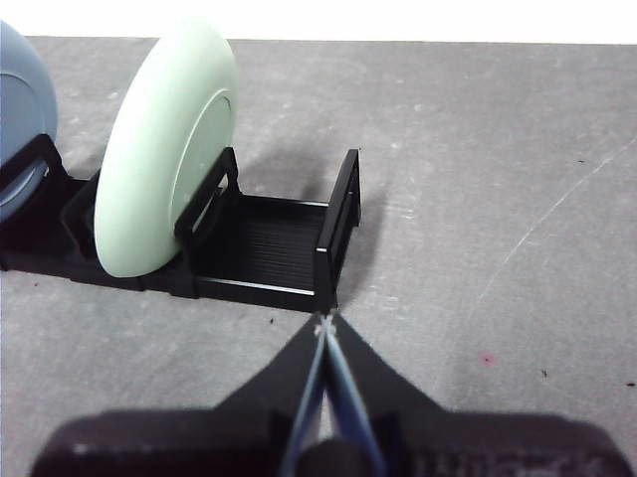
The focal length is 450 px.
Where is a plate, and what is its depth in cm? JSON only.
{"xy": [173, 126], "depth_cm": 26.2}
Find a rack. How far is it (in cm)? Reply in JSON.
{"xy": [251, 248], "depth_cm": 39.5}
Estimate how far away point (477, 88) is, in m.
0.568
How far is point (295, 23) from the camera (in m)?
0.713
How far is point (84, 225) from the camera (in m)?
0.355
